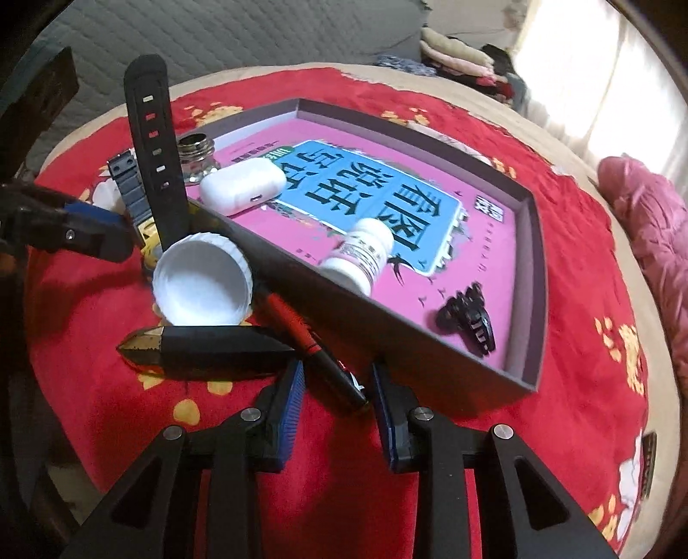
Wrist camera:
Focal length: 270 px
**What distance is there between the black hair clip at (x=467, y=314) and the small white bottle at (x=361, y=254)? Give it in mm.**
60

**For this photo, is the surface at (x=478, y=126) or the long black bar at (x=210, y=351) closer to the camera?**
long black bar at (x=210, y=351)

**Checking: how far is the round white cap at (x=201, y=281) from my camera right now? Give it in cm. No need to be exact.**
11

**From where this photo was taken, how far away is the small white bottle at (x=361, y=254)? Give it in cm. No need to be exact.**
12

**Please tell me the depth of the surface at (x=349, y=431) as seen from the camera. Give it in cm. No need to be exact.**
10

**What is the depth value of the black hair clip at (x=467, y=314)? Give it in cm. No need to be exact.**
12

